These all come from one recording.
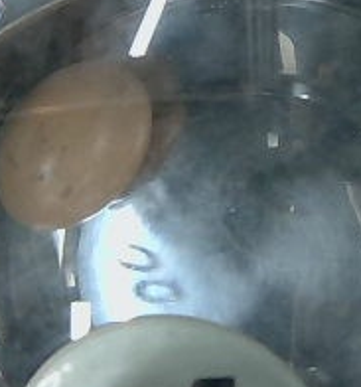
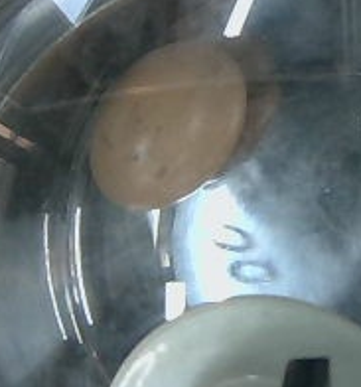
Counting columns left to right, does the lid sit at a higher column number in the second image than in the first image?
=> Yes
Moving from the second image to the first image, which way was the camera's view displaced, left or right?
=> Right
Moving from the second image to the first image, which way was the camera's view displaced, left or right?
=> Right
